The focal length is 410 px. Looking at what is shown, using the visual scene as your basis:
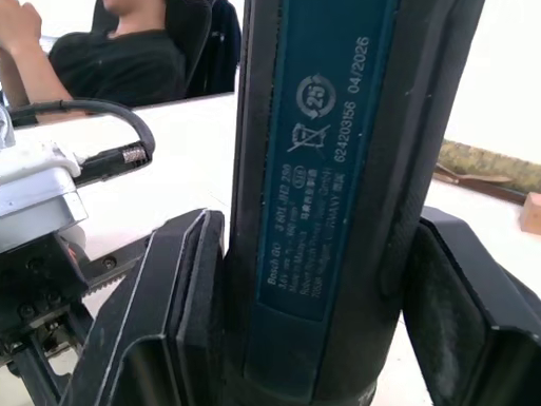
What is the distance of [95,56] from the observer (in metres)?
0.92

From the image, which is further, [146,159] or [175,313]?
[146,159]

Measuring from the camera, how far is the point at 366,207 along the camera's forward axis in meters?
0.07

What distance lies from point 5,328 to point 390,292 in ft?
0.34

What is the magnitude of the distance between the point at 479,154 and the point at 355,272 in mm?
518

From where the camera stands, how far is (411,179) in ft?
0.21

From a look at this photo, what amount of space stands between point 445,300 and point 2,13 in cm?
101.7

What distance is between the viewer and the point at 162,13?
99.9 centimetres

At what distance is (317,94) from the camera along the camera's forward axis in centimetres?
6.1

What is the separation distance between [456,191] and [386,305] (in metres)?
0.47

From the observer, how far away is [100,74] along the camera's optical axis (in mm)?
898

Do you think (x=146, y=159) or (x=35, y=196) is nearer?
(x=35, y=196)

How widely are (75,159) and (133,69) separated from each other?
86.7cm

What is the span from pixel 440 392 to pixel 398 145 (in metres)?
0.04

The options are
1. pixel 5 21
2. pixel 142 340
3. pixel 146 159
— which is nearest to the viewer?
pixel 142 340

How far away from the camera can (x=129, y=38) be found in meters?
0.95

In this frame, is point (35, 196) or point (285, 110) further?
point (35, 196)

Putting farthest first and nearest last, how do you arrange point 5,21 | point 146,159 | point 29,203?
point 5,21 > point 146,159 > point 29,203

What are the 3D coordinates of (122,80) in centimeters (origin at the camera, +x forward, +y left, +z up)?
(89.5, 32.3, 26.7)

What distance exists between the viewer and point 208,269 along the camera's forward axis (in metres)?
0.07

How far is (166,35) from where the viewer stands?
981mm

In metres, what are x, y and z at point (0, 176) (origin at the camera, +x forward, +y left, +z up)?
(0.099, 0.067, 0.007)

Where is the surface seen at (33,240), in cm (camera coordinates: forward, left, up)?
(10.6, 6.3, -1.0)
